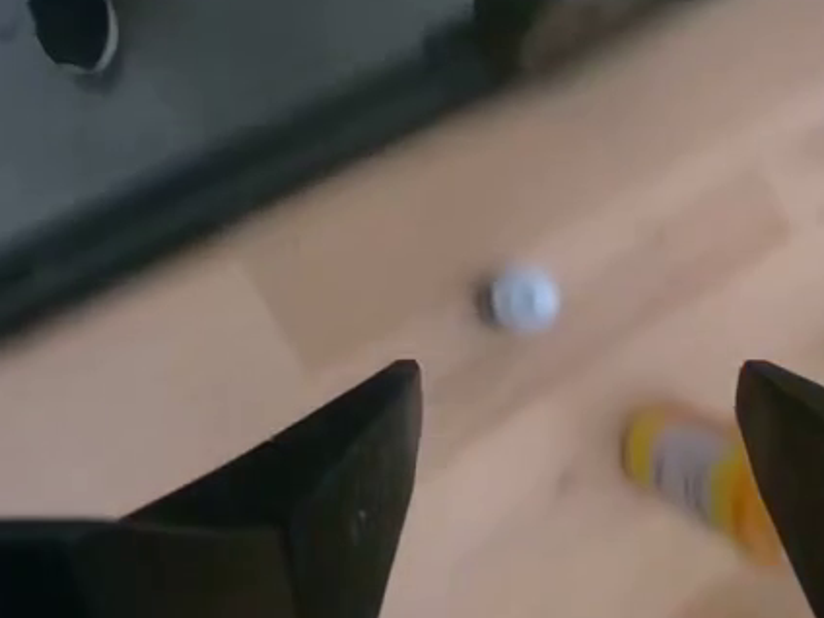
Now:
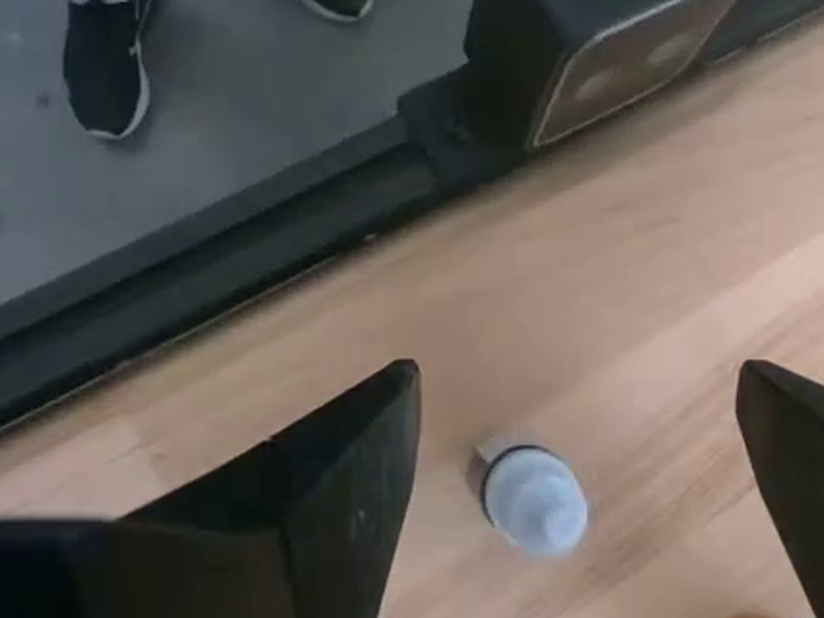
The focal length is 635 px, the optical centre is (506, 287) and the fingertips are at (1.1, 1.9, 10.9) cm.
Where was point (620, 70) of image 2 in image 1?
[583, 17]
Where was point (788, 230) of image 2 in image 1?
[702, 137]
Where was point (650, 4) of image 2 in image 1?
out of view
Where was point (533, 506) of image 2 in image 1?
[527, 291]
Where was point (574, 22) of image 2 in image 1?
out of view
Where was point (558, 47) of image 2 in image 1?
[543, 1]
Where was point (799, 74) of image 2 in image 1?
[712, 25]
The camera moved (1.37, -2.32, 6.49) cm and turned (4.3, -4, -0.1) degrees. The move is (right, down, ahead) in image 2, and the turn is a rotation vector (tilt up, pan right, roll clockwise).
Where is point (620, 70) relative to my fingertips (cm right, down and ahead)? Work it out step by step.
In image 1: (583, 17)
Lens distortion: small
Corrected for the turn = (583, 17) rotated by (-4.3, 4, 0.1) degrees = (626, 69)
Disparity in x = 626 − 620 = 6 px, too small to triangulate
Depth ≈ 12.6 cm
Right of the camera = (x − centre x) × depth ÷ focal length = (620 − 506) × 12.6 ÷ 635 = 2.3 cm
Down from the camera = (y − centre y) × depth ÷ focal length = (70 − 287) × 12.6 ÷ 635 = -4.3 cm
Offset = (right, down, depth) − fingertips = (2.3, -4.3, 12.6) − (1.1, 1.9, 10.9) = (1.2, -6.2, 1.7) cm
Between the fingers? no
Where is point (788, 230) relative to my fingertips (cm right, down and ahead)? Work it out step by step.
In image 1: (702, 137)
Lens distortion: small
Corrected for the turn = (702, 137) rotated by (-4.3, 4, 0.1) degrees = (749, 184)
Disparity in y = 184 − 230 = -46 px
Pixels from centre = 184 − 287 = -103 px
Depth = (focal length × move down − pixels from centre × move ahead) ÷ disparity = (635 × (-2.32) − (-103) × 6.49) ÷ (-46) = (-1473.2 − (-668.47)) ÷ (-46) = -804.73 ÷ (-46) = 17.5 cm
Right of the camera = (x − centre x) × depth ÷ focal length = (788 − 506) × 17.5 ÷ 635 = 7.8 cm
Down from the camera = (y − centre y) × depth ÷ focal length = (230 − 287) × 17.5 ÷ 635 = -1.6 cm
Offset = (right, down, depth) − fingertips = (7.8, -1.6, 17.5) − (1.1, 1.9, 10.9) = (6.7, -3.5, 6.6) cm
Between the fingers? no
